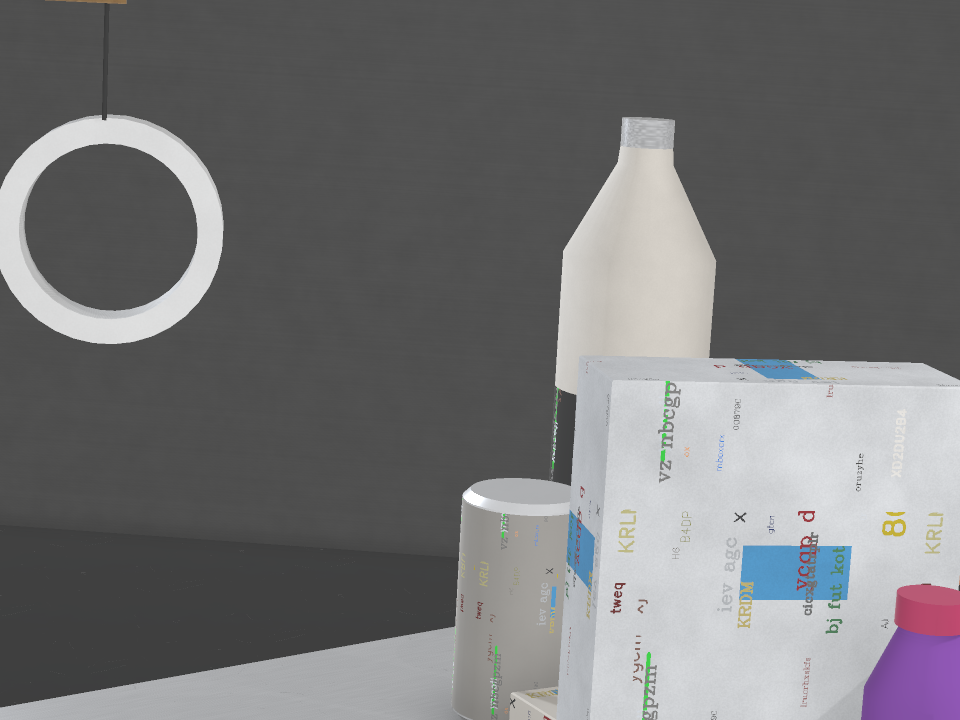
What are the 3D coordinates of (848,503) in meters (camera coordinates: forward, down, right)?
(0.900, 0.062, 0.159)

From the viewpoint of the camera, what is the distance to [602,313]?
116.3 centimetres

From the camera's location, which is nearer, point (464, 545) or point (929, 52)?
point (464, 545)

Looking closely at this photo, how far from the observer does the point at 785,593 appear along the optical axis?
902 mm

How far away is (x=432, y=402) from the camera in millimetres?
4111

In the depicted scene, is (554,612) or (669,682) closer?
(669,682)

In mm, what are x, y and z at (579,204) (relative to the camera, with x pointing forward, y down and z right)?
(4025, -301, 192)

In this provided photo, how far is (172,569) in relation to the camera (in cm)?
396.4

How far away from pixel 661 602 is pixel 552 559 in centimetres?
17.3

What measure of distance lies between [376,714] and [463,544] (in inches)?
4.05

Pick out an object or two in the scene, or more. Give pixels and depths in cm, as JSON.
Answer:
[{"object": "can", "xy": [509, 593], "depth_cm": 106.0}]

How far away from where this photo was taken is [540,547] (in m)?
1.056

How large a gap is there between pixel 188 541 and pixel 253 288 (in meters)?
0.528

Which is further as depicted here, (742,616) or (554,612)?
(554,612)

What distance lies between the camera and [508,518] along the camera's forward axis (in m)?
1.054

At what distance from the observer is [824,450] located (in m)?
0.893

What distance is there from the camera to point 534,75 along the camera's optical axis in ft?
13.090

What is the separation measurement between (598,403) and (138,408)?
334.5 centimetres
